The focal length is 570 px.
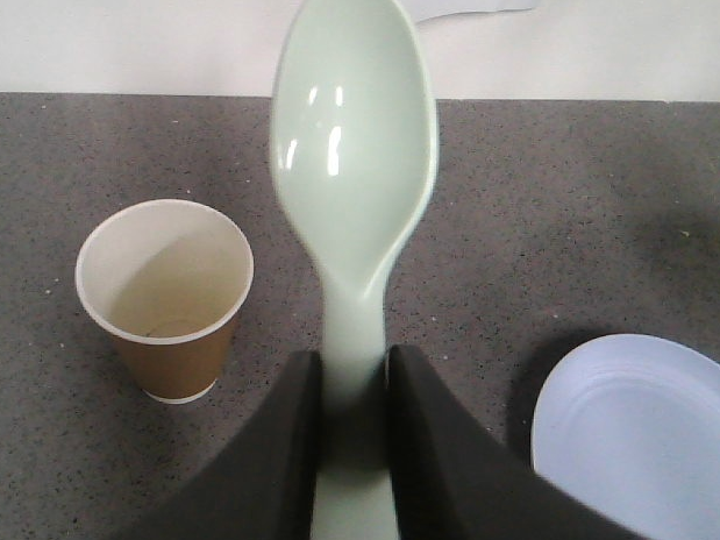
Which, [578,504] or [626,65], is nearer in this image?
[578,504]

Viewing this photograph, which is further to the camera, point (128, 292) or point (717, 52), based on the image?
point (717, 52)

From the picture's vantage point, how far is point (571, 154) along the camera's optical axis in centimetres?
61.3

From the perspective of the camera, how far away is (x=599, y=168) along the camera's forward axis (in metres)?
0.610

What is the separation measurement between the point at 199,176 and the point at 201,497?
0.462 m

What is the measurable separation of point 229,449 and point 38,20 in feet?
1.640

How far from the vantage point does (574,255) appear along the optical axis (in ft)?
1.761

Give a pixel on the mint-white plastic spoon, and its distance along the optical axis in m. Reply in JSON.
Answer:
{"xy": [354, 139], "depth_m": 0.132}

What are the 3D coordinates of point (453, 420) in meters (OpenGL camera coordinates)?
(0.014, -0.023, -0.089)

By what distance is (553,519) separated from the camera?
0.065 meters

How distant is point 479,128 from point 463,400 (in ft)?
1.000

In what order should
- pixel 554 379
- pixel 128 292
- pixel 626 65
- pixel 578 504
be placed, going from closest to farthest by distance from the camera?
1. pixel 578 504
2. pixel 128 292
3. pixel 554 379
4. pixel 626 65

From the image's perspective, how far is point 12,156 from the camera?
47.3 centimetres

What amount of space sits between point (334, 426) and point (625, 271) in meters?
0.497

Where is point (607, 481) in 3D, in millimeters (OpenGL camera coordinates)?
(174, -148, -418)

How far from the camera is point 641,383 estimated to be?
0.462 m

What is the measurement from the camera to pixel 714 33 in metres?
0.620

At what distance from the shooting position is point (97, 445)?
0.371 m
